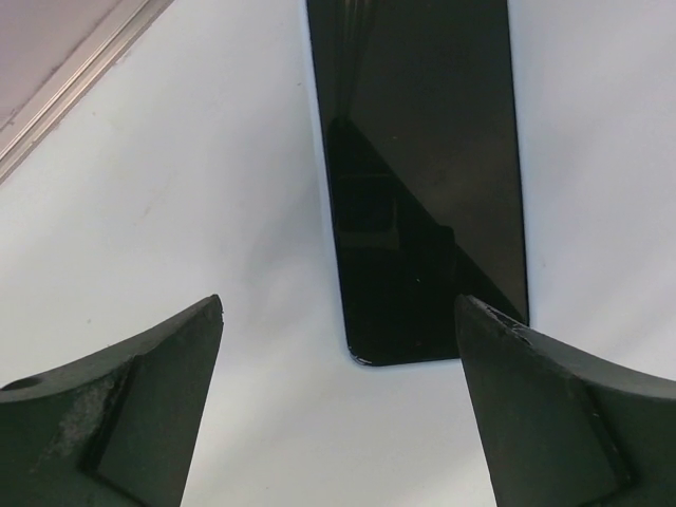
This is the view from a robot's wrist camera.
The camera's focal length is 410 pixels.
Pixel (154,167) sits 163 mm from the camera.
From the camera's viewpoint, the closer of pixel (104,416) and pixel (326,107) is pixel (104,416).
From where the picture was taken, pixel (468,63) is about 147 mm away.
